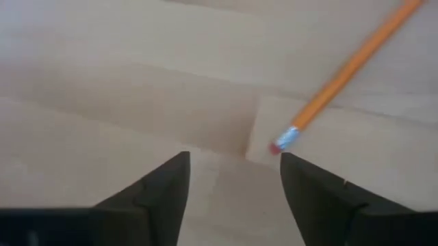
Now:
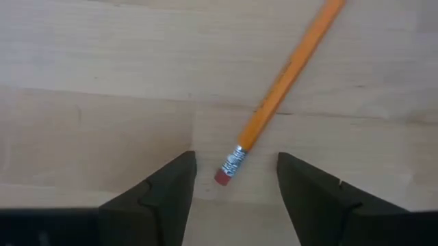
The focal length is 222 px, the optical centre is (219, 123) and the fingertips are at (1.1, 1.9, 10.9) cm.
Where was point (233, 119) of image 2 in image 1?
[291, 106]
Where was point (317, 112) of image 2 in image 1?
[365, 109]
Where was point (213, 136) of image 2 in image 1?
[272, 117]
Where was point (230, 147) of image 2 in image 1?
[285, 126]
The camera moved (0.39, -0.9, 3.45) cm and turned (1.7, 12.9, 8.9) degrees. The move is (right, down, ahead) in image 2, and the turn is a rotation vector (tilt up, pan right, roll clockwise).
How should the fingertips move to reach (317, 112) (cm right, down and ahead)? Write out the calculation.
In image 1: (365, 109)
Lens distortion: small
Corrected for the turn = (365, 109) rotated by (-1.7, -12.9, -8.9) degrees = (299, 100)
Disparity in x = 299 − 317 = -18 px
Pixels from centre = 299 − 219 = 80 px
Depth = (focal length × move right − pixels from centre × move ahead) ÷ disparity = (222 × 0.39 − 80 × 3.45) ÷ (-18) = (86.58 − 276) ÷ (-18) = -189.42 ÷ (-18) = 10.5 cm
Right of the camera = (x − centre x) × depth ÷ focal length = (317 − 219) × 10.5 ÷ 222 = 4.6 cm
Down from the camera = (y − centre y) × depth ÷ focal length = (112 − 123) × 10.5 ÷ 222 = -0.5 cm
Offset = (right, down, depth) − fingertips = (4.6, -0.5, 10.5) − (1.1, 1.9, 10.9) = (3.5, -2.4, -0.4) cm
Between the fingers? no
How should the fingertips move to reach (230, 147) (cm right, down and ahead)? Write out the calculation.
In image 1: (285, 126)
Lens distortion: small
Corrected for the turn = (285, 126) rotated by (-1.7, -12.9, -8.9) degrees = (234, 126)
Disparity in y = 126 − 147 = -21 px
Pixels from centre = 126 − 123 = 3 px
Depth = (focal length × move down − pixels from centre × move ahead) ÷ disparity = (222 × (-0.9) − 3 × 3.45) ÷ (-21) = (-199.8 − 10.35) ÷ (-21) = -210.15 ÷ (-21) = 10.0 cm
Right of the camera = (x − centre x) × depth ÷ focal length = (230 − 219) × 10.0 ÷ 222 = 0.5 cm
Down from the camera = (y − centre y) × depth ÷ focal length = (147 − 123) × 10.0 ÷ 222 = 1.1 cm
Offset = (right, down, depth) − fingertips = (0.5, 1.1, 10.0) − (1.1, 1.9, 10.9) = (-0.6, -0.8, -0.9) cm
Between the fingers? maybe
